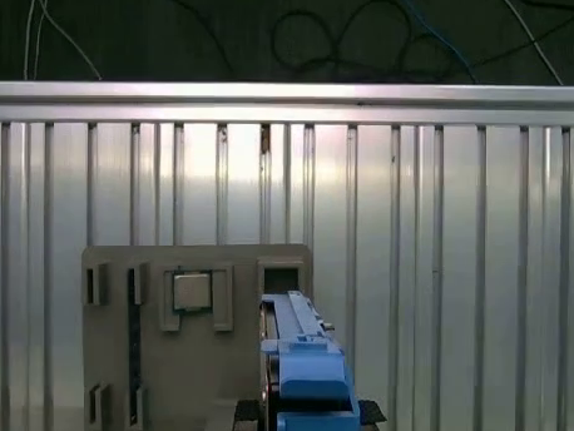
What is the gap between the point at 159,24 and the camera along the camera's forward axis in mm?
1307

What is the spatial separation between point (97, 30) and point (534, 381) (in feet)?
4.215

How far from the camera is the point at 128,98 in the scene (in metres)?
0.459

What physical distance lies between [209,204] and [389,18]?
1.068 metres

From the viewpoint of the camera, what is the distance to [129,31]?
1.305m

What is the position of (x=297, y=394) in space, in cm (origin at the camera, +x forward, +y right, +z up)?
(12.3, 0.3, -4.5)

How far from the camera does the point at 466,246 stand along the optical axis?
0.466 m

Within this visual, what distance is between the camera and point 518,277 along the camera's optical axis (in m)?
0.467

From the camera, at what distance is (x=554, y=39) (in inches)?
53.53

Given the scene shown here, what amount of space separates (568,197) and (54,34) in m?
1.293

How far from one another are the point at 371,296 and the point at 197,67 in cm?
101.7

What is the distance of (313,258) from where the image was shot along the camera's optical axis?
0.460m

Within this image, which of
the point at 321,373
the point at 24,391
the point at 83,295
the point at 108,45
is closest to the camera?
the point at 321,373

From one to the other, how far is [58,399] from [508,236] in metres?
0.445

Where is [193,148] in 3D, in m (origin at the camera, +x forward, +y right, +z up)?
(0.459, -0.086, 0.062)

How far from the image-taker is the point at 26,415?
1.472 ft

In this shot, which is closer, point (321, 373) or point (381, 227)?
point (321, 373)

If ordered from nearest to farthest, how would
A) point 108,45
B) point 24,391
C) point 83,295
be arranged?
point 83,295
point 24,391
point 108,45

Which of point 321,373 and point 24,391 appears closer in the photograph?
point 321,373

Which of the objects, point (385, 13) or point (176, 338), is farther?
point (385, 13)

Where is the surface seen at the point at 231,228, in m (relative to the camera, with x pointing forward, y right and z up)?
(0.457, -0.051, -0.012)

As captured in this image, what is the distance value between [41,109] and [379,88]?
31.2 cm

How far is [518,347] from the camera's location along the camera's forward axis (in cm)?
46.5
